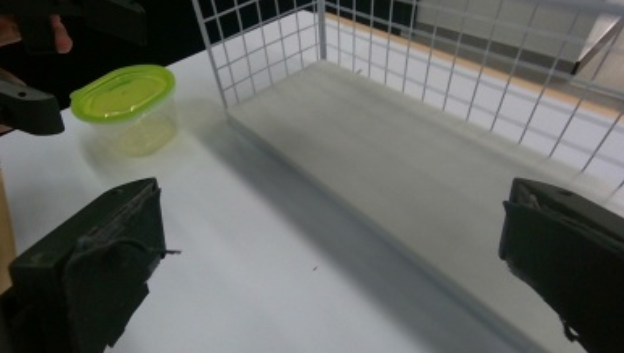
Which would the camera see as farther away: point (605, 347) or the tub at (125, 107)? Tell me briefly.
My answer is the tub at (125, 107).

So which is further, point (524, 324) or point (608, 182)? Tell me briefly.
Point (608, 182) is the farther one.

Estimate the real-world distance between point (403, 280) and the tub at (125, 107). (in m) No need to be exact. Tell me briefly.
That's roughly 0.30 metres.

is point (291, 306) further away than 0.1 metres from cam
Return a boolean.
true

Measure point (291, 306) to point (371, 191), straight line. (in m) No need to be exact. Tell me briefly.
Looks like 0.11 metres.

